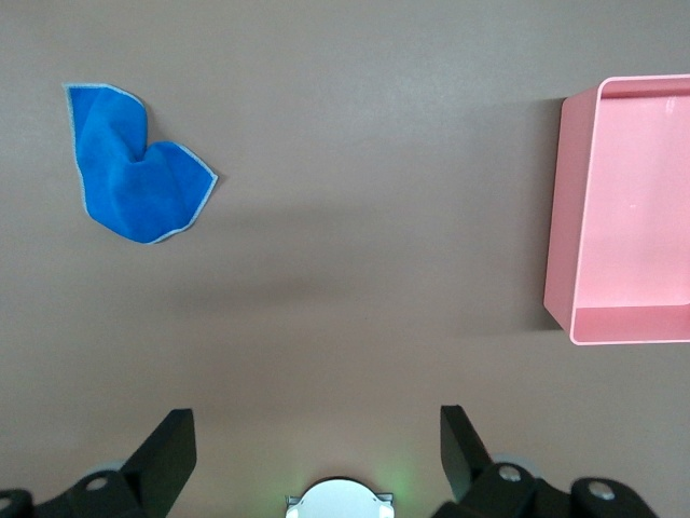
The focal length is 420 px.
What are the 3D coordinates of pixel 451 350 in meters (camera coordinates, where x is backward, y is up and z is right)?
(-0.651, -0.140, 0.162)

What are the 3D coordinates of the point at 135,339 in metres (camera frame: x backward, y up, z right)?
(-0.657, -0.125, -0.336)

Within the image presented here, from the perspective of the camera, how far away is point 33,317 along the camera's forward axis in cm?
65.0

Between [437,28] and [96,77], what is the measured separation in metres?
0.455

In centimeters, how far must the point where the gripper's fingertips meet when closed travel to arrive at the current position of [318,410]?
55.4

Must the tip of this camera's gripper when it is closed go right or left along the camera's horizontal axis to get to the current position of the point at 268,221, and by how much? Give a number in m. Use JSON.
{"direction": "left", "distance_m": 0.102}

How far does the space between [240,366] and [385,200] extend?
34.7cm

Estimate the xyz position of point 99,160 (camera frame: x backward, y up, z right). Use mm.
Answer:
(-563, 137, -337)

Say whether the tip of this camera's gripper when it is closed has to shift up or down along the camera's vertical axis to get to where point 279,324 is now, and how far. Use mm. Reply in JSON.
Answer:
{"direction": "down", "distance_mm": 38}

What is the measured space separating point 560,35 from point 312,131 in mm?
342

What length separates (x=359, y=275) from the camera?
0.621 meters

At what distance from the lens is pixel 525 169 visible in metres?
0.576

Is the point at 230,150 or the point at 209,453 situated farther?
the point at 209,453

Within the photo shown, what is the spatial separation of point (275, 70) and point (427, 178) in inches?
9.83

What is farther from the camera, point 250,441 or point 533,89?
point 250,441

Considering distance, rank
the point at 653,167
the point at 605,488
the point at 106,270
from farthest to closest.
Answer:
the point at 106,270 > the point at 653,167 > the point at 605,488

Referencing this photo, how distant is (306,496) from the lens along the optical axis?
27.77 inches

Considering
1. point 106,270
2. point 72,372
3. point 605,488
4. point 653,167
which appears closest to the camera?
point 605,488

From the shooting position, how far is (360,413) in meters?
0.685

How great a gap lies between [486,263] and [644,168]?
0.249m

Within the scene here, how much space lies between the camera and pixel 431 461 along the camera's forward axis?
27.87 inches

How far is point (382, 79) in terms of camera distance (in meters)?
0.548

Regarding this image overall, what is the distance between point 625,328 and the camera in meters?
0.566

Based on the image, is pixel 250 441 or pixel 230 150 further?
pixel 250 441

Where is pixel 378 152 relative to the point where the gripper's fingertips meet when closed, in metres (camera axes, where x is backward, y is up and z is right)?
(-0.410, 0.208, 0.054)

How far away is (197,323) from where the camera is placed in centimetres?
64.7

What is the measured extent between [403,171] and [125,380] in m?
0.553
